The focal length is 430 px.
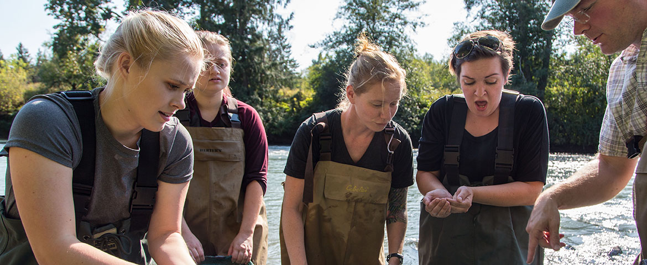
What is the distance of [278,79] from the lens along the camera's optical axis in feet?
102

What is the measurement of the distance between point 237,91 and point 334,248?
27182mm

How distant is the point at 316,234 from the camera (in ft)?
8.43

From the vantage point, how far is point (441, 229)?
2.49m

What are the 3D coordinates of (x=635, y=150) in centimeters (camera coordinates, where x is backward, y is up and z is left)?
(-196, -8, -141)

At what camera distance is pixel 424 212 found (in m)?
2.58

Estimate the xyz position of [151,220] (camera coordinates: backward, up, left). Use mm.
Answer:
(-1906, -386, 758)

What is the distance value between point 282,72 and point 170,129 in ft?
100

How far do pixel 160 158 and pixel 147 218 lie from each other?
28 centimetres

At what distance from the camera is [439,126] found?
2.58 metres

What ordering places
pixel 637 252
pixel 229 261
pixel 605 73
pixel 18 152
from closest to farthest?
1. pixel 18 152
2. pixel 229 261
3. pixel 637 252
4. pixel 605 73

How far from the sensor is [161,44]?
1675mm

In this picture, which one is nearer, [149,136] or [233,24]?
[149,136]

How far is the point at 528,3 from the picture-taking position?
2936 centimetres

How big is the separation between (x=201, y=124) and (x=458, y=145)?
1605 mm

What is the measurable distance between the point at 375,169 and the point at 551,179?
9829mm

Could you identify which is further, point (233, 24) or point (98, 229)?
point (233, 24)

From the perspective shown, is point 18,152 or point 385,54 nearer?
point 18,152

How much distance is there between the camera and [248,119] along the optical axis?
114 inches

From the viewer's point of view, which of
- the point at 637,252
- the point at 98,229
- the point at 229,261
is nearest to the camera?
the point at 98,229

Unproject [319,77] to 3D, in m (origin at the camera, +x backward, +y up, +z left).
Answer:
(-29.78, 3.78, 0.25)

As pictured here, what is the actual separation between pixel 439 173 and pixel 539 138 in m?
0.59

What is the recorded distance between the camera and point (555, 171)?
12.8 m
